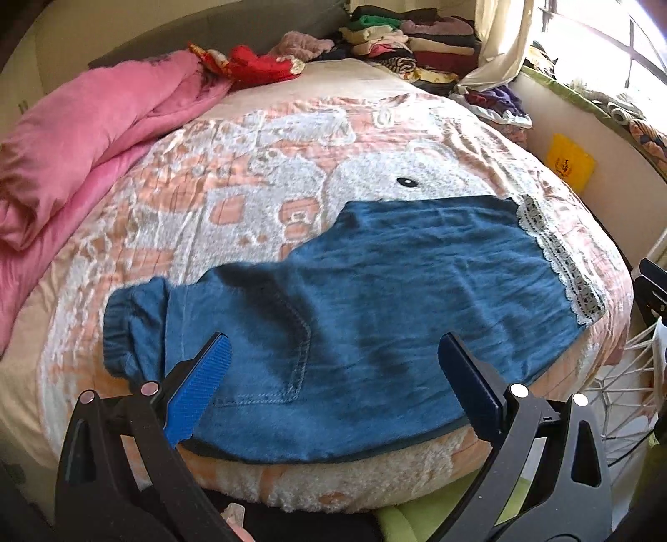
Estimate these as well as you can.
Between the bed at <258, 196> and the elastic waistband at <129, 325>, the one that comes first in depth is the elastic waistband.
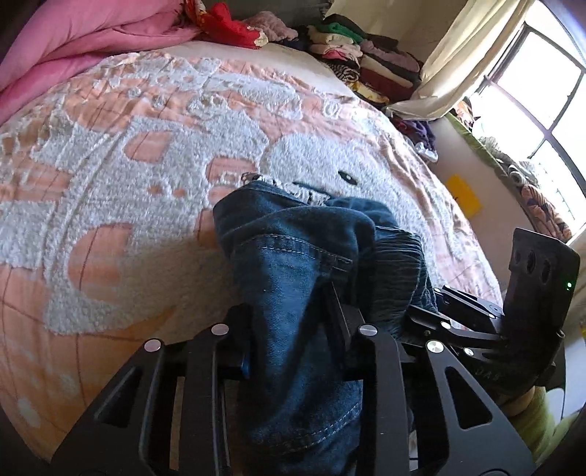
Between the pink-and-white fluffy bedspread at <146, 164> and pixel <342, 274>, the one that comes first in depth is pixel <342, 274>.
